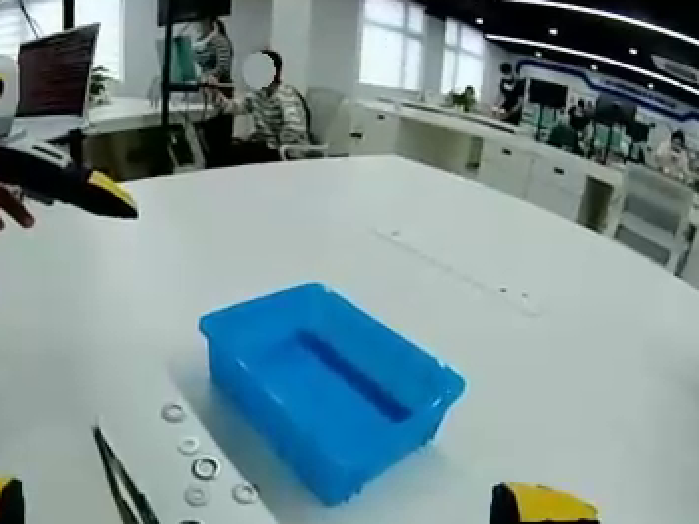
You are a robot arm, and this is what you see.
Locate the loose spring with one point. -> loose spring not found
Where in the image do you see the container, and how far from the camera (in metres)? -> (328, 380), 0.332 metres
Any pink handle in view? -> no
